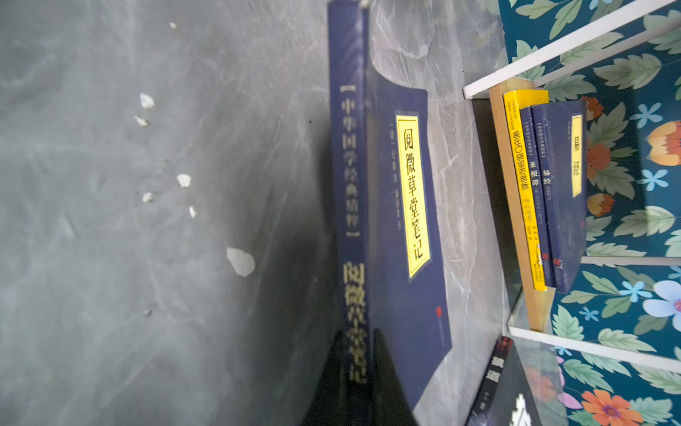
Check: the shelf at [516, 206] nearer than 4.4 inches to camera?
no
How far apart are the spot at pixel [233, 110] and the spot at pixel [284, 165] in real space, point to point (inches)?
1.2
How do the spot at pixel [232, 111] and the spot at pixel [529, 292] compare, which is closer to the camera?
spot at pixel [232, 111]
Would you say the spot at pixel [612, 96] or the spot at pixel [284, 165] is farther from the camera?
spot at pixel [612, 96]
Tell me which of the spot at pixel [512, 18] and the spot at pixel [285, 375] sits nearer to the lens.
spot at pixel [285, 375]
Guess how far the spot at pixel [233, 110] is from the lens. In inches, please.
4.0
